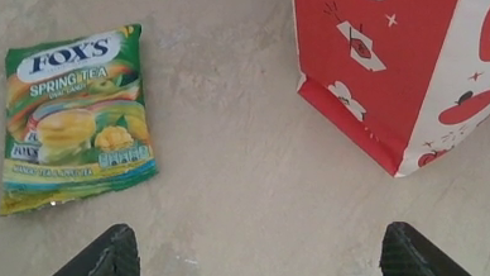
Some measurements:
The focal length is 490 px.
<question>Is the packet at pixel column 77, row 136 less than 7 centimeters wide?
[A] No [B] Yes</question>
<answer>A</answer>
<question>Which way must the packet move to be centred horizontally in the photo, right or left?
[A] right [B] left</question>
<answer>A</answer>
